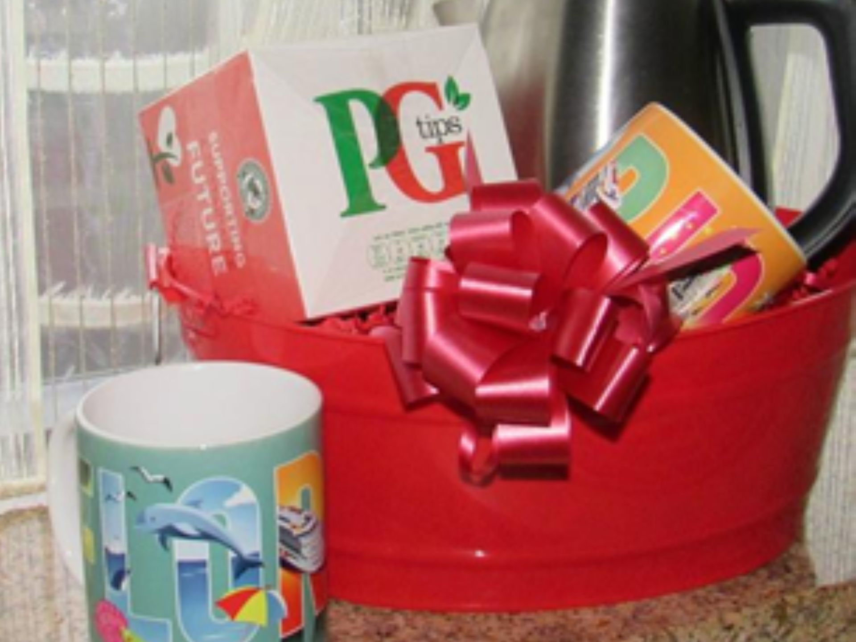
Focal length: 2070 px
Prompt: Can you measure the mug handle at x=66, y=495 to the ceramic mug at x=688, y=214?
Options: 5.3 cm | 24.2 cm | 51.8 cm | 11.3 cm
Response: 24.2 cm

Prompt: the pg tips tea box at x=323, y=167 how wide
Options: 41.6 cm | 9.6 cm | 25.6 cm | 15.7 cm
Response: 9.6 cm

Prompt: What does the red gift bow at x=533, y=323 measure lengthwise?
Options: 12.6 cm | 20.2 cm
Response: 12.6 cm

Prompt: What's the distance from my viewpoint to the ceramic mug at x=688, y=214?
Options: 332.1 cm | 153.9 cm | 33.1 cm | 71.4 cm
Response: 71.4 cm

